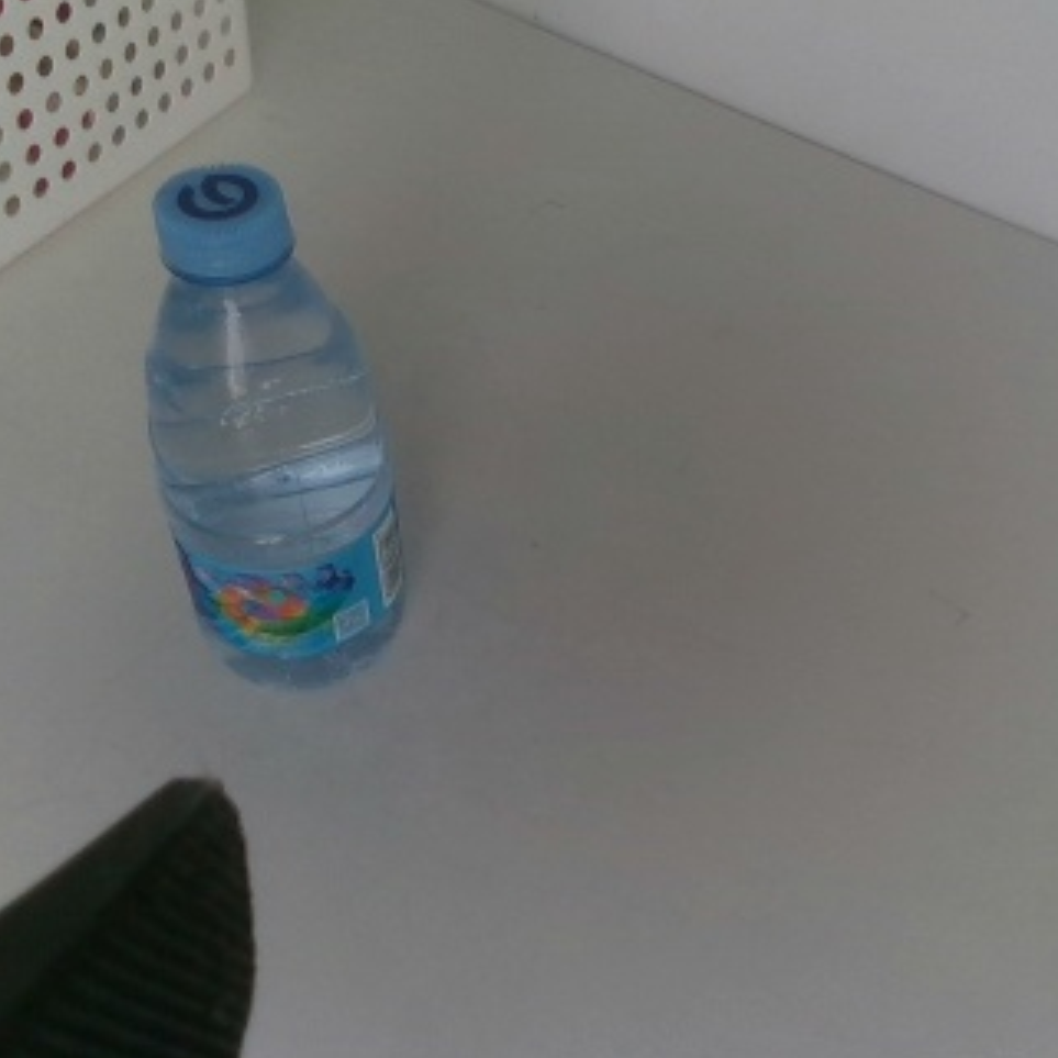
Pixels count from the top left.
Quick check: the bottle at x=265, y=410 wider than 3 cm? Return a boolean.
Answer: true
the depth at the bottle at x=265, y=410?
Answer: approximately 0.38 m
